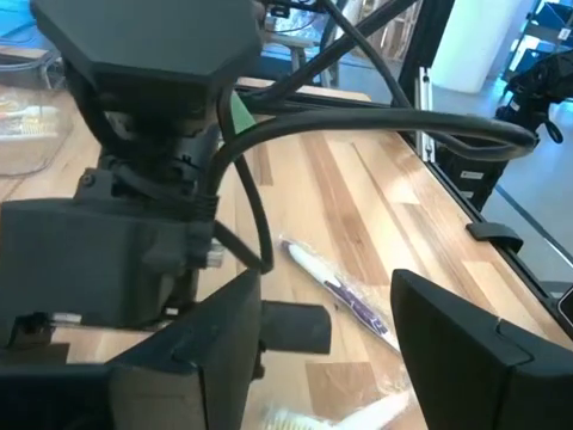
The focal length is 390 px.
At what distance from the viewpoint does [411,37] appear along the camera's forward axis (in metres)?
0.594

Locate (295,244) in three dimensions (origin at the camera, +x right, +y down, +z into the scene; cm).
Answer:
(0.8, 2.6, 34.9)

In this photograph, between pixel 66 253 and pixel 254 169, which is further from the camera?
pixel 254 169

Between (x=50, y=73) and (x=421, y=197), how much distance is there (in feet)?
1.805

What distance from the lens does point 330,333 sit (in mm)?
206

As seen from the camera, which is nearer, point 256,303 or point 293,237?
point 256,303

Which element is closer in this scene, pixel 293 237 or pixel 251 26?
pixel 251 26

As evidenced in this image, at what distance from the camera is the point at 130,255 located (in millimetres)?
127

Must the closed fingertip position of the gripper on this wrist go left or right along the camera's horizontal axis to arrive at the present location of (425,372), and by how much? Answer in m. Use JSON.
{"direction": "right", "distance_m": 0.017}

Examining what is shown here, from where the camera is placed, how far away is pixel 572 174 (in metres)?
2.997

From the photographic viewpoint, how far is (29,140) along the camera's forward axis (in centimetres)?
42.3

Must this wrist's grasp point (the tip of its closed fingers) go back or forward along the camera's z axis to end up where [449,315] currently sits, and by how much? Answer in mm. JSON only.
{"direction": "back", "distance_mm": 34}

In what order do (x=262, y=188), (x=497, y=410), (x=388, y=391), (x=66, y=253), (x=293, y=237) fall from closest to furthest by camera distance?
(x=497, y=410)
(x=66, y=253)
(x=388, y=391)
(x=293, y=237)
(x=262, y=188)

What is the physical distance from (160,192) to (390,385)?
19.6cm

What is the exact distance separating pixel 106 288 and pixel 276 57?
8.063ft

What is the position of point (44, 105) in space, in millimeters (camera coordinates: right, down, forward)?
(-316, -143, 511)

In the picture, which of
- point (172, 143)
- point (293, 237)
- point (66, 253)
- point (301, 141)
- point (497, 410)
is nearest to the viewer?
point (497, 410)

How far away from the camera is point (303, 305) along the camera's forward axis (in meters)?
0.209

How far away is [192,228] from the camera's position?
14.6 centimetres

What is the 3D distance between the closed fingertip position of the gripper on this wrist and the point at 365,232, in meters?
0.291

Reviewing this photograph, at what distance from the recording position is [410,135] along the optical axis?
0.623 m

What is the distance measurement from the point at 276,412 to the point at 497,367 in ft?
0.633

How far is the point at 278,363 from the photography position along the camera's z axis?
252 mm

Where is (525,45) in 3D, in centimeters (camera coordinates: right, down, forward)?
(239.3, -169.0, 377.2)

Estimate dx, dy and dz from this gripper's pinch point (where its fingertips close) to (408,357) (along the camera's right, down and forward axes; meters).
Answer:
(0.016, 0.014, -0.017)

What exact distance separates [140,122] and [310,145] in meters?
0.418

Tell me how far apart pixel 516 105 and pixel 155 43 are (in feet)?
2.390
